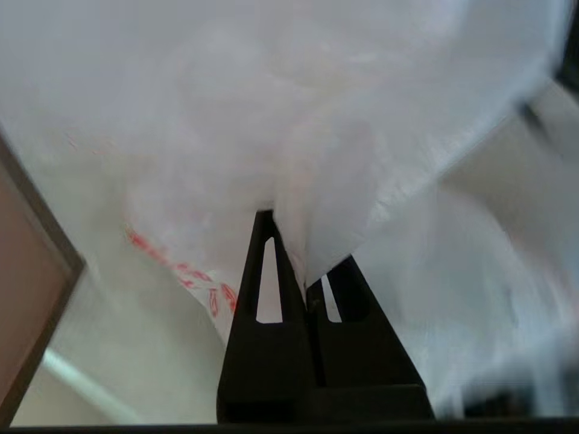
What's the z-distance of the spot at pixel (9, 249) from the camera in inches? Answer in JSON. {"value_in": 20}
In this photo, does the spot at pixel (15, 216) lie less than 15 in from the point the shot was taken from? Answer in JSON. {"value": false}
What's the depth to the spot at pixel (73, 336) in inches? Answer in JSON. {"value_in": 31}
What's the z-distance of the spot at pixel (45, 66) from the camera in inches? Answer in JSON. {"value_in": 20}
